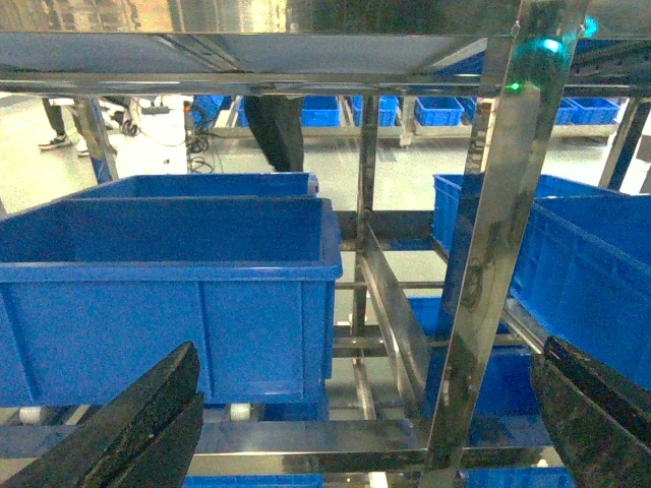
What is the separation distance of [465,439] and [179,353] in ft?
1.320

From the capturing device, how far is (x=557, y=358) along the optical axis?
0.092m

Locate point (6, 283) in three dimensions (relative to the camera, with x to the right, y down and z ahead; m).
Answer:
(-0.305, 0.027, 0.379)

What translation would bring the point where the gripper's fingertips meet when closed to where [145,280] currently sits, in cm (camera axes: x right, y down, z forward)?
(-18.0, 0.1, 27.1)

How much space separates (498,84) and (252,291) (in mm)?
269

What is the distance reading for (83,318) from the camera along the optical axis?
403 mm

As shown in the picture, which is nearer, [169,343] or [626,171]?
[169,343]

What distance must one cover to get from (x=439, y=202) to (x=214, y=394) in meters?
0.825

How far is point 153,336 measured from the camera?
0.412 m

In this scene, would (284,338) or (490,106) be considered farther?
(284,338)

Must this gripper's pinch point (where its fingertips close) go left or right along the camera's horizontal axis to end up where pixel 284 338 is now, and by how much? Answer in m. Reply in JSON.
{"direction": "left", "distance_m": 0.061}

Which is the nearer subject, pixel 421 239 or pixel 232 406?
pixel 232 406

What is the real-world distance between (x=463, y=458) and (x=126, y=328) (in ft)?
1.230

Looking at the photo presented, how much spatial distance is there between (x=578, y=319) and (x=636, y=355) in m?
0.099

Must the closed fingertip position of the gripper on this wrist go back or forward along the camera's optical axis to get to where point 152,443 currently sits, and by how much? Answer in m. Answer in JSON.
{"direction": "back", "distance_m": 0.023}

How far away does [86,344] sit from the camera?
0.416 m

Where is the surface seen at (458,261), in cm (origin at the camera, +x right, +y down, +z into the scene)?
(9.7, 0.6, 32.6)

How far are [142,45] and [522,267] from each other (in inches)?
23.61

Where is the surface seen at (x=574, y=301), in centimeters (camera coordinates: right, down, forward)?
(31.1, 6.2, 53.3)

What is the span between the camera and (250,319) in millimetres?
408

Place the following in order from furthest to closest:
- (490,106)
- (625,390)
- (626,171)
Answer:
(626,171) > (490,106) > (625,390)

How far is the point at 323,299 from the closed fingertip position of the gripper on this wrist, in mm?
306

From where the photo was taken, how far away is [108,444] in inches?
2.61

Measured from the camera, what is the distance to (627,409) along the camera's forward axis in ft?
0.239

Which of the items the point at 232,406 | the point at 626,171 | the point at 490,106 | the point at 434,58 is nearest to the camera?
the point at 490,106

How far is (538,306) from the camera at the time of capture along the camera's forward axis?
2.065 ft

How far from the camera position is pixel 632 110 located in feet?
3.275
